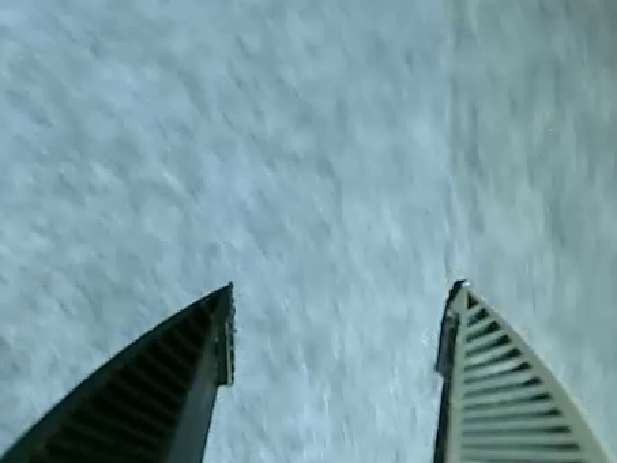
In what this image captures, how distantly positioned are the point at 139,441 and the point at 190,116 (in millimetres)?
97

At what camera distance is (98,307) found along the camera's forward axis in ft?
0.508

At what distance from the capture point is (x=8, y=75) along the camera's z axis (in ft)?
0.490

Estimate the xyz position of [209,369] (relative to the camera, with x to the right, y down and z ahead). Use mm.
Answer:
(-18, 24, 108)

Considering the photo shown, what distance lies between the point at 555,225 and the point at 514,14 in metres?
0.067

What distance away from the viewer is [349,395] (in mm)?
175

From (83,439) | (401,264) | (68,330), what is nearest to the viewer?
(83,439)

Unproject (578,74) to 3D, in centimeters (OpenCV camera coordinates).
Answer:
(8.6, -5.0, 20.2)

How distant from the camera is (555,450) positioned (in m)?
0.084

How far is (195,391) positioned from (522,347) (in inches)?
2.14

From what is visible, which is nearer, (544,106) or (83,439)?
(83,439)

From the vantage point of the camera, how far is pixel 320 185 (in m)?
0.174

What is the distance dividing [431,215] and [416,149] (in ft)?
0.066

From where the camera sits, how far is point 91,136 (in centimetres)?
15.5

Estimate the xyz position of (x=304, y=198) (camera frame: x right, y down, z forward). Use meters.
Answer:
(-0.001, -0.009, 0.172)

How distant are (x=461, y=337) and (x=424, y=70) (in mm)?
102

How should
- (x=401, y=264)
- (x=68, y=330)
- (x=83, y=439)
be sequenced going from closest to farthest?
1. (x=83, y=439)
2. (x=68, y=330)
3. (x=401, y=264)

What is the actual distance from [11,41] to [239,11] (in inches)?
2.34

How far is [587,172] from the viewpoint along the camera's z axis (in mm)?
202

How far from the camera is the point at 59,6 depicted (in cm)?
15.4

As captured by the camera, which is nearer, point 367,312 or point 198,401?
point 198,401

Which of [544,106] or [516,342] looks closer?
[516,342]

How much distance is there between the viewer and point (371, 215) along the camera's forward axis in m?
0.178
